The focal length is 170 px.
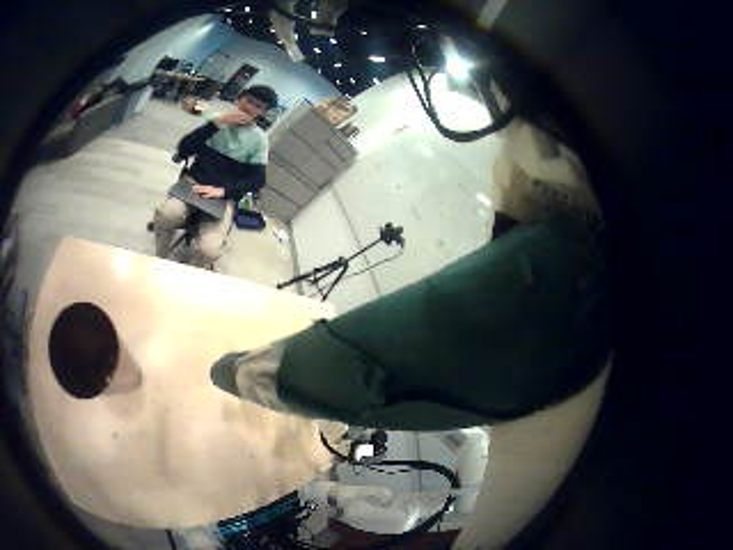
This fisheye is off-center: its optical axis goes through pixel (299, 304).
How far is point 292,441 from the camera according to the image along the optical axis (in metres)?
0.482

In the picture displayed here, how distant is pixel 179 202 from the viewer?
0.575 meters

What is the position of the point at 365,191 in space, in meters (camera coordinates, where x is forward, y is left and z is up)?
(1.477, -0.634, 1.154)

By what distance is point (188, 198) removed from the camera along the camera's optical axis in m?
0.630

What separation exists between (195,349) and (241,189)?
92.6 cm

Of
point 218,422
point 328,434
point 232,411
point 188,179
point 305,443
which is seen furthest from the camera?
point 188,179

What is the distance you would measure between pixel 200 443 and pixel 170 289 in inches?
16.51

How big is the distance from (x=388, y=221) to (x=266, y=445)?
1670 mm

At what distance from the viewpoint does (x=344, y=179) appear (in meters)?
1.683

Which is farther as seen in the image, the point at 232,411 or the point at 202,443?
the point at 232,411

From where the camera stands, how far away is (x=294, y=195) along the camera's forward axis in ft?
6.400

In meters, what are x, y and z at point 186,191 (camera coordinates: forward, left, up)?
(0.635, 0.567, 0.557)

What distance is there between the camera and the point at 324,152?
1464 mm

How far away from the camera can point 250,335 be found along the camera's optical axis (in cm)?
55.1

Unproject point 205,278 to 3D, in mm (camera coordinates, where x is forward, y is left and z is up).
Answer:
(506, 316, 86)

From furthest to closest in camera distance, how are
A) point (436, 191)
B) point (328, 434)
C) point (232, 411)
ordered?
point (436, 191), point (232, 411), point (328, 434)

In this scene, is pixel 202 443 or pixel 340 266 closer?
pixel 202 443

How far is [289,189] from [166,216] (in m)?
1.728

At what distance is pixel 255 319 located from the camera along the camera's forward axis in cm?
58.9

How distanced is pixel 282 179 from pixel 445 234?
1.750 meters

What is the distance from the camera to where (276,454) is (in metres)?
0.422

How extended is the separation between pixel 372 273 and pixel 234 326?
1.192m

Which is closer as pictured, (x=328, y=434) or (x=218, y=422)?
(x=328, y=434)
